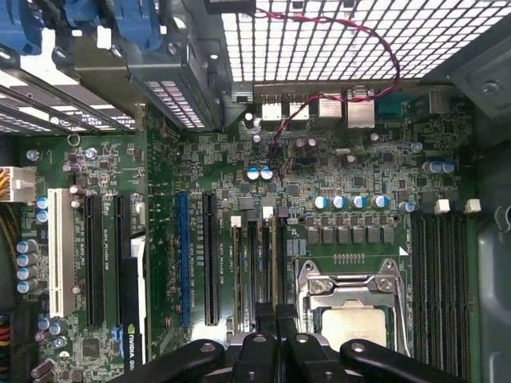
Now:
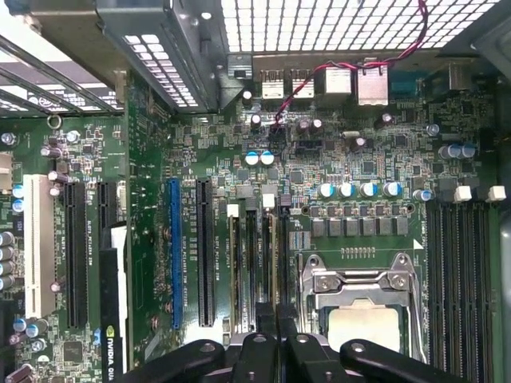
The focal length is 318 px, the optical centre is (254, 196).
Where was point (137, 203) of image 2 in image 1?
[154, 218]
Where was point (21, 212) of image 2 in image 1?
[45, 222]
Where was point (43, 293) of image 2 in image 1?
[65, 295]
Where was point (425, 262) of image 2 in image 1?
[410, 267]
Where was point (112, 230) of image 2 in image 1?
[132, 240]
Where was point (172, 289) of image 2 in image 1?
[181, 291]
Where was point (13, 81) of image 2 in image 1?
[44, 110]
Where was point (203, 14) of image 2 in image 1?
[211, 56]
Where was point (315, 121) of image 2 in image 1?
[310, 140]
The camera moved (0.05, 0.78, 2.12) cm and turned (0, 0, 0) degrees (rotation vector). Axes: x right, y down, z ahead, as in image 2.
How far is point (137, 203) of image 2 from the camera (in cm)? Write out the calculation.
Match in image 1: (154, 218)
Lens distortion: small
Without the rotation = (154, 218) rotated by (0, 0, 0) degrees = (154, 218)
Parallax in x = 154 - 137 = 17 px
Pixels from centre = 154 - 254 = -100 px
Depth = (focal length * move right - pixels from centre * move ahead) / parallax = (318 * 0.05 - (-100) * 2.12) / 17 = (15.9 - (-212)) / 17 = 227.9 / 17 = 13.4 cm
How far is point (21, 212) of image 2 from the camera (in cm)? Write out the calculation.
Match in image 1: (45, 222)
Lens distortion: small
Without the rotation = (45, 222) rotated by (0, 0, 0) degrees = (45, 222)
Parallax in x = 45 - 21 = 24 px
Pixels from centre = 45 - 254 = -209 px
Depth = (focal length * move right - pixels from centre * move ahead) / parallax = (318 * 0.05 - (-209) * 2.12) / 24 = (15.9 - (-443.08)) / 24 = 458.98 / 24 = 19.1 cm
